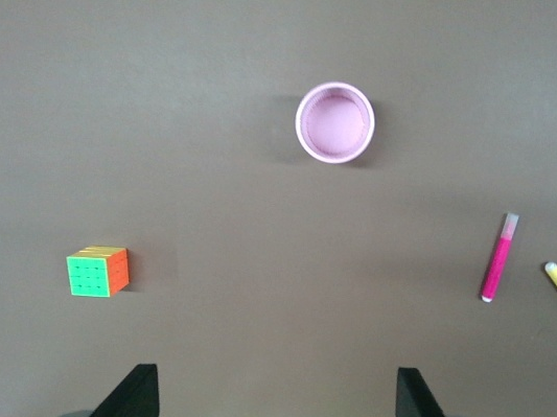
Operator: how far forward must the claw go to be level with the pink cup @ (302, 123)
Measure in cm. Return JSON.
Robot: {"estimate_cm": 34.2}
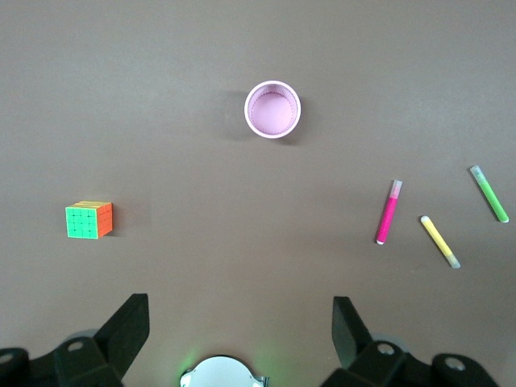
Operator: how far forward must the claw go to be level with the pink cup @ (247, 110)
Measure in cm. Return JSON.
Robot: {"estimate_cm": 35.6}
